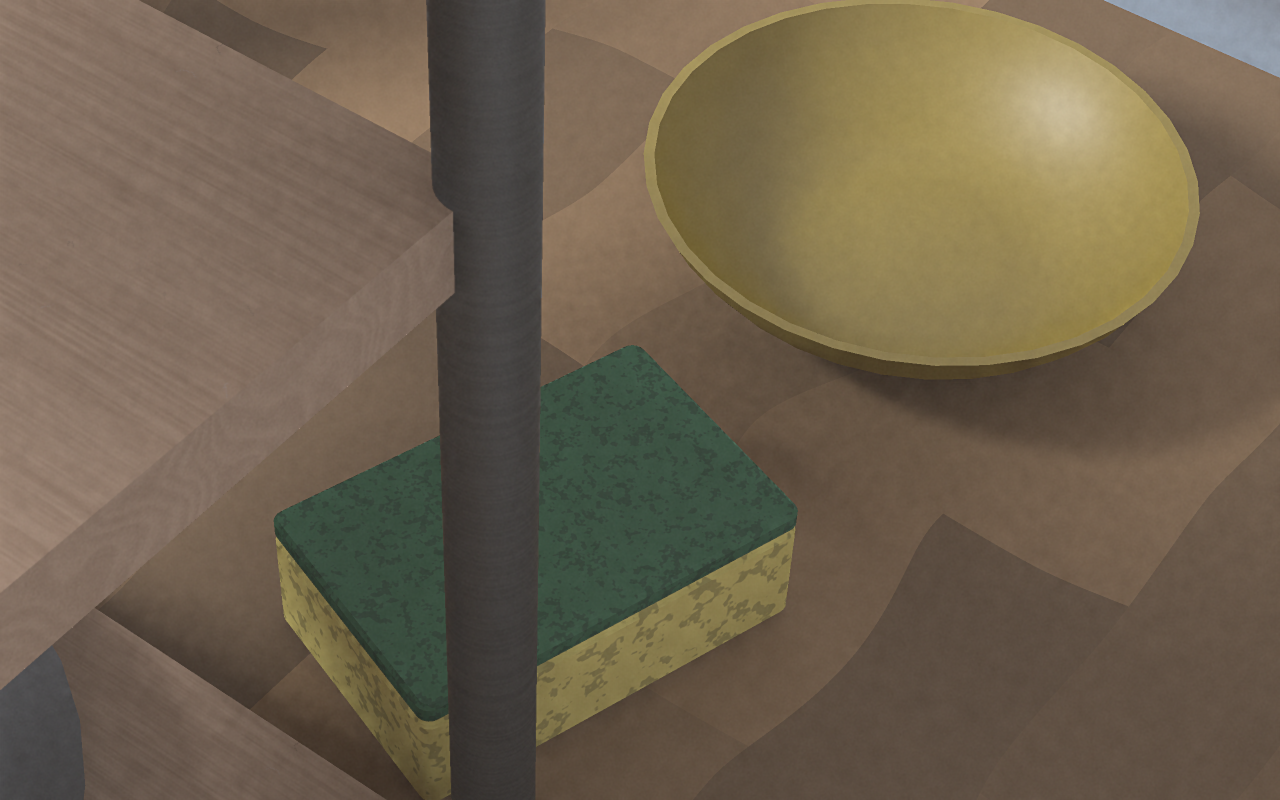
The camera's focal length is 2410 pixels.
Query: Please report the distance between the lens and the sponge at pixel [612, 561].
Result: It's 56.9 cm away.
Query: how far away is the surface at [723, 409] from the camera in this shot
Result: Roughly 65.8 cm from the viewpoint.
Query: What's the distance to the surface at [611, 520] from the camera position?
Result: Close to 57.8 cm.
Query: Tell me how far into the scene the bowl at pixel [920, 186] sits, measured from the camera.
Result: It's roughly 71.8 cm from the lens.
